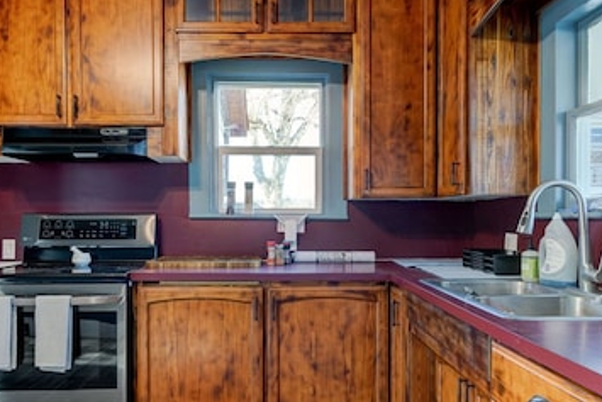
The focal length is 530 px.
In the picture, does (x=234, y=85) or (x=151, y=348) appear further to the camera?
(x=234, y=85)

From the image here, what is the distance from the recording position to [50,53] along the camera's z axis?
2.70 meters

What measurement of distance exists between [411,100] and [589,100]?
821 mm

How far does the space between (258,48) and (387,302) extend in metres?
1.44

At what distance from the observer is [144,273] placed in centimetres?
247

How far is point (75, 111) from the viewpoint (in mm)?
2702

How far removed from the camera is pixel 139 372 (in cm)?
246

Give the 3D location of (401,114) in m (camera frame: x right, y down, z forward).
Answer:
(0.51, -0.44, 2.73)

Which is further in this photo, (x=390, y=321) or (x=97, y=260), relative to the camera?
(x=97, y=260)

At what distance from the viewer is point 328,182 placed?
123 inches

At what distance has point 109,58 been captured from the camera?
2722 millimetres

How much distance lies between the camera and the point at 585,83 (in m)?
2.25

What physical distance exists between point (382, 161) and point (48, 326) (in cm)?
177

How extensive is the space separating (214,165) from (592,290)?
206cm

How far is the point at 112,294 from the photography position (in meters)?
2.40

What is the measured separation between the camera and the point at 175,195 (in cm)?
312

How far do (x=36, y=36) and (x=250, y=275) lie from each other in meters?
1.62

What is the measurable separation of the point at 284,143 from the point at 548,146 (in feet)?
4.74

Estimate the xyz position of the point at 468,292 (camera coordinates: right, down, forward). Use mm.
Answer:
(602, 330, 1882)

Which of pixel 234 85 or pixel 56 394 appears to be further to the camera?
pixel 234 85

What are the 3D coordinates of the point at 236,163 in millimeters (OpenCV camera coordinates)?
(-383, -219, 3153)
